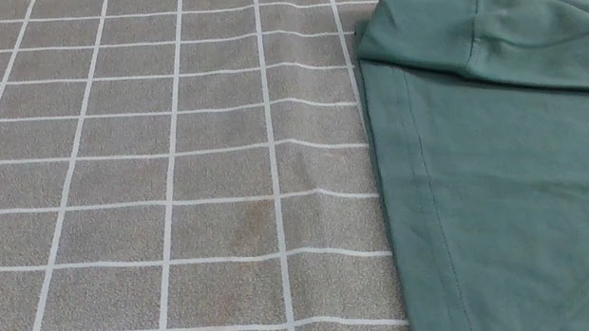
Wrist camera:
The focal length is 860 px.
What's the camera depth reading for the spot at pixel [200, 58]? 19.4 inches
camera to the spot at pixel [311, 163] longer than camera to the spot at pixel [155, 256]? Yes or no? yes
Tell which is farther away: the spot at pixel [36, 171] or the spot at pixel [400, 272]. the spot at pixel [36, 171]
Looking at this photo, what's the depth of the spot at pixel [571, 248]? 14.0 inches
